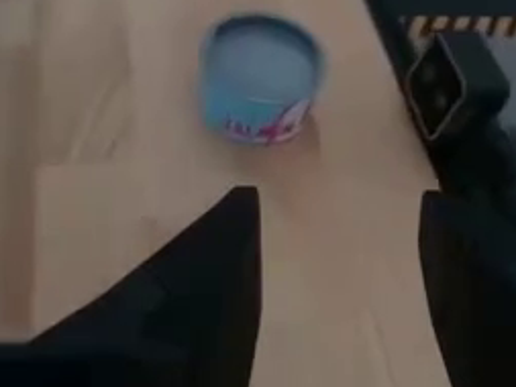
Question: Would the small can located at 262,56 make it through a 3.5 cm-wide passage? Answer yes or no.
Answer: No

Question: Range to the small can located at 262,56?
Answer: The z-distance from the camera to the small can located at 262,56 is 34.3 cm.

